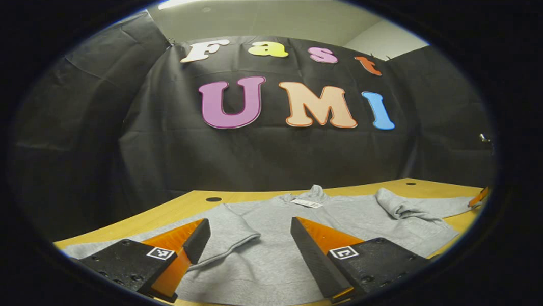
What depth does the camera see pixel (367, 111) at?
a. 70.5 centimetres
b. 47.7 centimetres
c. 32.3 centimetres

a. 70.5 centimetres

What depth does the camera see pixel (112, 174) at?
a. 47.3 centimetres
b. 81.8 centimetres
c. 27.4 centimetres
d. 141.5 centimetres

a. 47.3 centimetres

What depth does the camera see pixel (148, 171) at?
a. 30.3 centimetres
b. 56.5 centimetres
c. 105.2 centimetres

b. 56.5 centimetres

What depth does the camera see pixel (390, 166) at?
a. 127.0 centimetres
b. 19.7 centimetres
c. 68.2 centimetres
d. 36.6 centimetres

c. 68.2 centimetres

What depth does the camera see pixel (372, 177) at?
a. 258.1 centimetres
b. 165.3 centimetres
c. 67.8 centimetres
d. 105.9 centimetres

c. 67.8 centimetres

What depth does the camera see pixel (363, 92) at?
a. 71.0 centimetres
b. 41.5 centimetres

a. 71.0 centimetres

